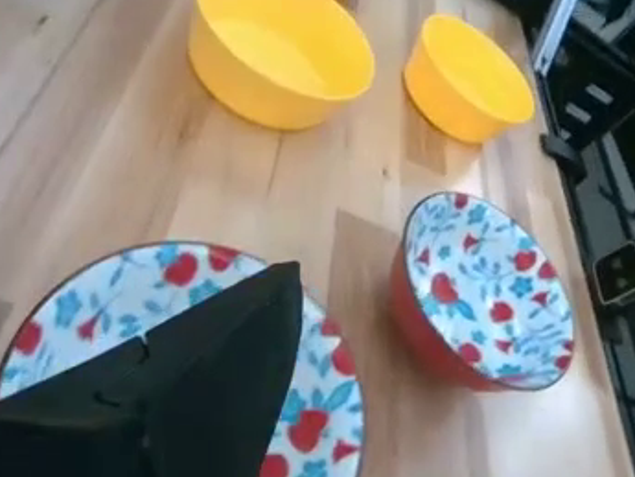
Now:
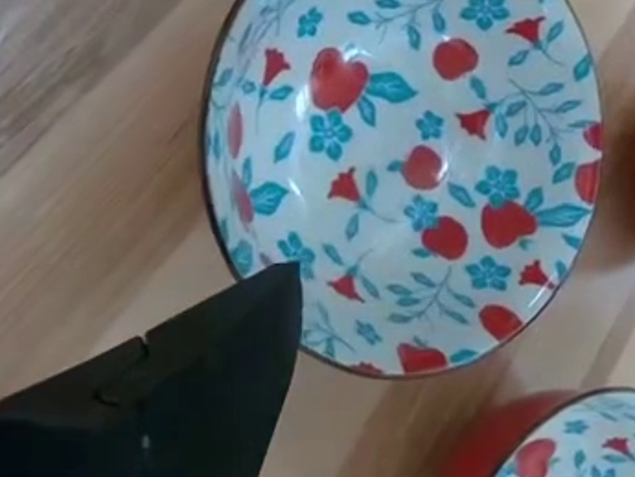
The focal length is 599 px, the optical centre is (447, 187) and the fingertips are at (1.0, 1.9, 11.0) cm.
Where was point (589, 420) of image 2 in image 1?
out of view
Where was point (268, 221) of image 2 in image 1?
out of view
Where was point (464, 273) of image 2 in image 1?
out of view
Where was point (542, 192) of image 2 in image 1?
[319, 389]
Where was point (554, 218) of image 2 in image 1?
[336, 401]
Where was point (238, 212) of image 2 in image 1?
out of view
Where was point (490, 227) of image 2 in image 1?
[298, 440]
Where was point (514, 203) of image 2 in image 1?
[306, 411]
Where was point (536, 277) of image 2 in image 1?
[344, 451]
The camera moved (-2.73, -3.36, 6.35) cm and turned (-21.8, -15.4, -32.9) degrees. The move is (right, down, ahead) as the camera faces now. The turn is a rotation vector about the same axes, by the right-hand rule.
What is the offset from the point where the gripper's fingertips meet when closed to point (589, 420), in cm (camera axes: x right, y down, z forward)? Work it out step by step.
In image 1: out of view, so can't triangulate
Depth by eye ~ 23.6 cm
Right of the camera = (x - centre x) * depth / focal length = (589 - 447) * 23.6 / 599 = 5.6 cm
Down from the camera = (y - centre y) * depth / focal length = (420 - 187) * 23.6 / 599 = 9.2 cm
Offset = (right, down, depth) - fingertips = (5.6, 9.2, 23.6) - (1.0, 1.9, 11.0) = (4.6, 7.3, 12.6) cm
If I closed now, would that point be between the fingertips? no
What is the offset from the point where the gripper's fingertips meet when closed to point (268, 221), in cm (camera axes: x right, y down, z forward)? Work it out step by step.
In image 1: out of view, so can't triangulate
Depth by eye ~ 16.4 cm
Right of the camera = (x - centre x) * depth / focal length = (268 - 447) * 16.4 / 599 = -4.9 cm
Down from the camera = (y - centre y) * depth / focal length = (221 - 187) * 16.4 / 599 = 0.9 cm
Offset = (right, down, depth) - fingertips = (-4.9, 0.9, 16.4) - (1.0, 1.9, 11.0) = (-5.9, -1.0, 5.4) cm
If I closed now, would that point be between the fingertips? no
